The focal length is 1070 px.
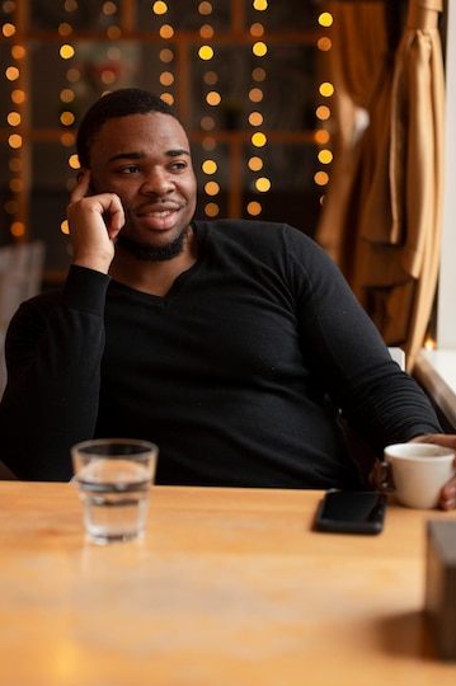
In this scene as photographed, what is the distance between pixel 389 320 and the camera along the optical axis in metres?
2.84

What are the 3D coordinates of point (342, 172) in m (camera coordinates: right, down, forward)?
(0.40, -0.60, 3.78)

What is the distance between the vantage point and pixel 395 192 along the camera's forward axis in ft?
8.99

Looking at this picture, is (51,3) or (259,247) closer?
(259,247)

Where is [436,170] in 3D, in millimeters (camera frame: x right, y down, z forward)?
(524, -433, 2694)

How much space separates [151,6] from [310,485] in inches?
220

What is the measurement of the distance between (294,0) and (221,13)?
1.53 feet

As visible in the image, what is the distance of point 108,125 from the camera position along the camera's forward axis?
2043mm

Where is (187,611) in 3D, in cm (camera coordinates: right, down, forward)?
(-4, 25, 98)

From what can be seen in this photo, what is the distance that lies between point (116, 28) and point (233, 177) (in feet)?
3.99

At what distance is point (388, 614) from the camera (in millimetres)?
982

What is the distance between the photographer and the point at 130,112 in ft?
6.66

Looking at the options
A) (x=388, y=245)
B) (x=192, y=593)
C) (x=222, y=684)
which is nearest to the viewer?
(x=222, y=684)

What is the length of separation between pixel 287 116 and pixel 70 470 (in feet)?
17.6

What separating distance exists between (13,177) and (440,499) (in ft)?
20.0

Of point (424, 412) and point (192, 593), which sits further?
point (424, 412)

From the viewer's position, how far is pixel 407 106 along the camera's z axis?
9.04ft

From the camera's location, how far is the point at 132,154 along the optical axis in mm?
2007

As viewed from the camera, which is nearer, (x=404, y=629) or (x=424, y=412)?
(x=404, y=629)

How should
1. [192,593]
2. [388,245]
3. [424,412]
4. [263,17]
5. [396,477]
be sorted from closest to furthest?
[192,593]
[396,477]
[424,412]
[388,245]
[263,17]

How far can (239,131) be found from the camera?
6879 millimetres

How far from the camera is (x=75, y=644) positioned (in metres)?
0.91

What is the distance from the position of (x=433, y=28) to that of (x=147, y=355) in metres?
1.29
